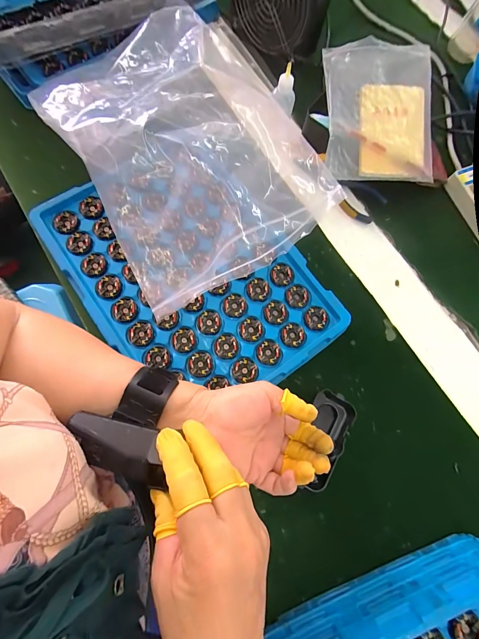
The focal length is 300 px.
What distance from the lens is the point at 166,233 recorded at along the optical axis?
422 mm

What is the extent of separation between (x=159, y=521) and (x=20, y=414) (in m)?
0.108

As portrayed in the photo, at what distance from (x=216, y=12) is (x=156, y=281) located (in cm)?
52.9

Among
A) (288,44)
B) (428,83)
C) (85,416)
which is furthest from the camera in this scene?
(288,44)

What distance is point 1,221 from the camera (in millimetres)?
983

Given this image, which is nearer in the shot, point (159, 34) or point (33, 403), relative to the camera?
point (33, 403)

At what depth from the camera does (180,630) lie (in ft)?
0.515

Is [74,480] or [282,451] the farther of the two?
[282,451]

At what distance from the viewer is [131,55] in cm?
41.9

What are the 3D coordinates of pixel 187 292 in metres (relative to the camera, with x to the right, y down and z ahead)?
(-0.068, -0.035, 0.393)

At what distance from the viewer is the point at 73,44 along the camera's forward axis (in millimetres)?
432

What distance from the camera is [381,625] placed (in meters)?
0.282

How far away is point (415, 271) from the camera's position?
446 millimetres

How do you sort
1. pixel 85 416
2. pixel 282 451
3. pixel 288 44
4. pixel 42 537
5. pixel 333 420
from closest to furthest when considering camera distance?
pixel 42 537 < pixel 85 416 < pixel 282 451 < pixel 333 420 < pixel 288 44

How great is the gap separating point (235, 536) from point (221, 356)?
0.751ft

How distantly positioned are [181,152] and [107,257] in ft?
0.580

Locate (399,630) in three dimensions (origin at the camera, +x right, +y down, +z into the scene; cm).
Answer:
(14.5, 28.1, 27.4)

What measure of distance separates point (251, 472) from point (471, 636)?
0.258m

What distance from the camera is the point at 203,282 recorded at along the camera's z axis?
396mm

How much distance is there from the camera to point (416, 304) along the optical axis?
43.1 centimetres

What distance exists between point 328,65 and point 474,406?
1.677ft

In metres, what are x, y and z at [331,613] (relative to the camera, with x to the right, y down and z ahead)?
(0.093, 0.298, 0.308)

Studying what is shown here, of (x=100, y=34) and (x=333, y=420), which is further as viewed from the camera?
(x=100, y=34)
